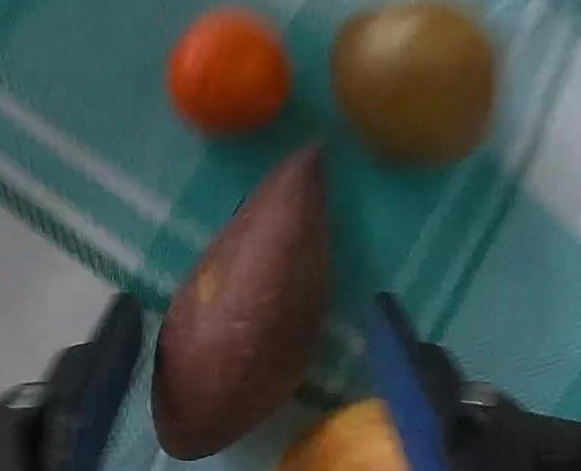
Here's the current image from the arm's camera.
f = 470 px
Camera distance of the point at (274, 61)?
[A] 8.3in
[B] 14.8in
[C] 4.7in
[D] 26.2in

C

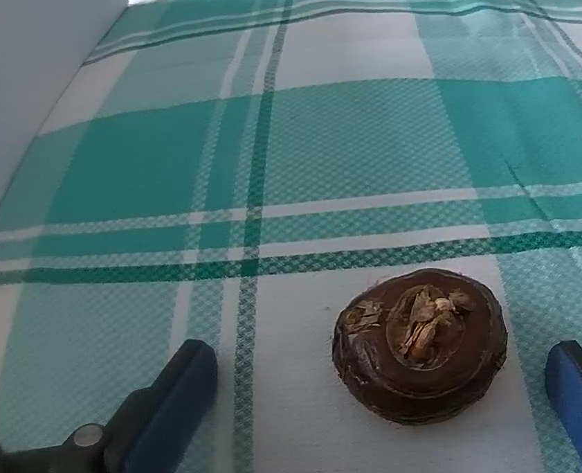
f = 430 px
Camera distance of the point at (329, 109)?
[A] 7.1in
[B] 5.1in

A

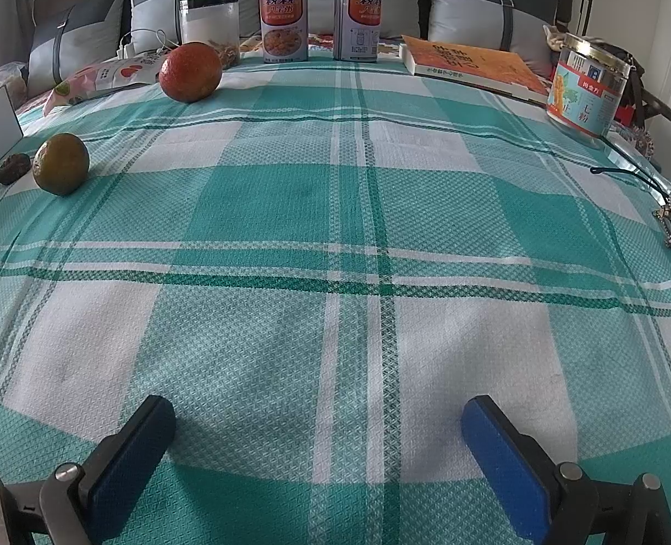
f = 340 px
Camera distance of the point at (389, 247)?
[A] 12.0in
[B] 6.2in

B

